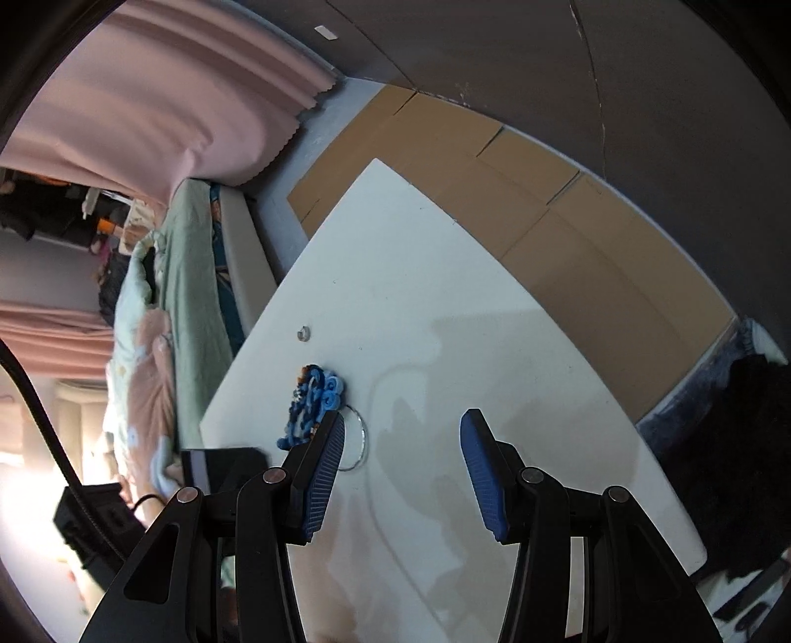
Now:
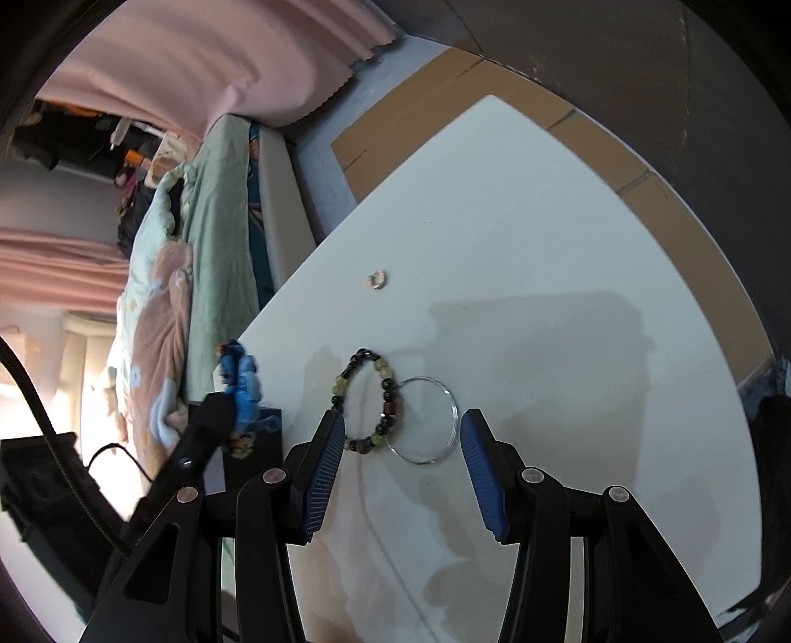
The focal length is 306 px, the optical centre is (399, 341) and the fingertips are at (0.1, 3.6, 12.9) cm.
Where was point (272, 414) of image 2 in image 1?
[249, 450]
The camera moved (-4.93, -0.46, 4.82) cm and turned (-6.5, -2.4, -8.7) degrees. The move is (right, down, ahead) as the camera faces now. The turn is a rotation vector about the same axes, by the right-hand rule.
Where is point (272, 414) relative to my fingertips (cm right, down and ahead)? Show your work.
Match in image 1: (249, 450)
Lens distortion: too large to triangulate
Depth ≈ 24.4 cm
Right of the camera ≈ -11.0 cm
Down from the camera ≈ 6.4 cm
Offset = (right, down, depth) − fingertips = (-11.0, 6.4, 24.4) − (0.1, 3.6, 12.9) = (-11.1, 2.8, 11.5) cm
Is that point where the fingertips would close? no
